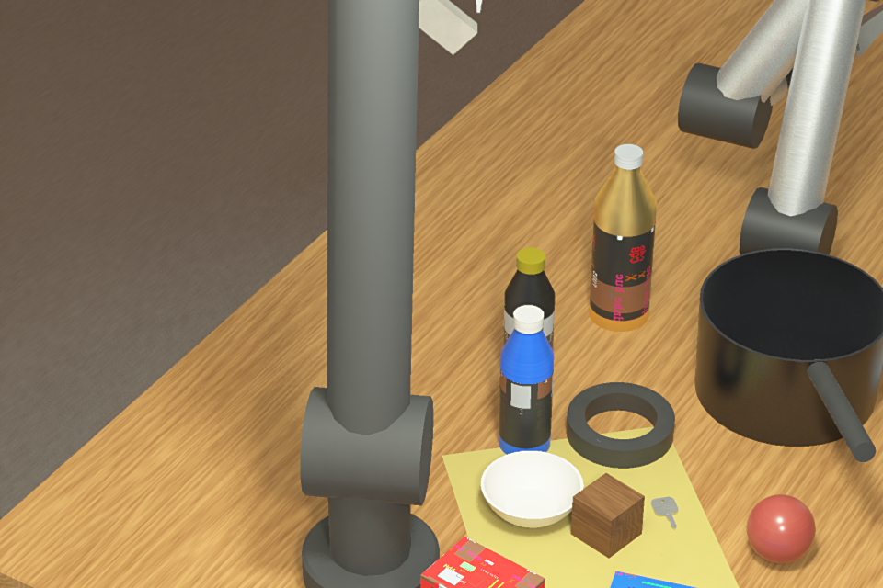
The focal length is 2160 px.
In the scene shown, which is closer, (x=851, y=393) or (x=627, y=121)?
(x=851, y=393)

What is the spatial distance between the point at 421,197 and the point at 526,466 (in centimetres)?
53.4

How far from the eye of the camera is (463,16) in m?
2.32

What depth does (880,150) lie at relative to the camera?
8.909 ft

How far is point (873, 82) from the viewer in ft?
9.35

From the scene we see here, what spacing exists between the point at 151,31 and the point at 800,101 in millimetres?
2676

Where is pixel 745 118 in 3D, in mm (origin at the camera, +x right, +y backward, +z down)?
(340, -2417, -197)

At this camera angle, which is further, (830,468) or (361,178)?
(830,468)

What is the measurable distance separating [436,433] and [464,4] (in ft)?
8.98

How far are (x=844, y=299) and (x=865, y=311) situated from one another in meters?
0.03

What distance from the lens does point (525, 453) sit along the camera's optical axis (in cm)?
219.0

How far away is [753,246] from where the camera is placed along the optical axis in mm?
2391

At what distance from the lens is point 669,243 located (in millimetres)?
2549

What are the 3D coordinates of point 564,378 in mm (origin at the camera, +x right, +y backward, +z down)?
(133, -2342, 92)

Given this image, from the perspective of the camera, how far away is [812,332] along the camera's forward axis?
7.843ft

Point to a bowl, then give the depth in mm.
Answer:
[531, 488], 2191 mm

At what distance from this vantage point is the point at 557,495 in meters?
2.18

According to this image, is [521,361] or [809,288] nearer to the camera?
[521,361]
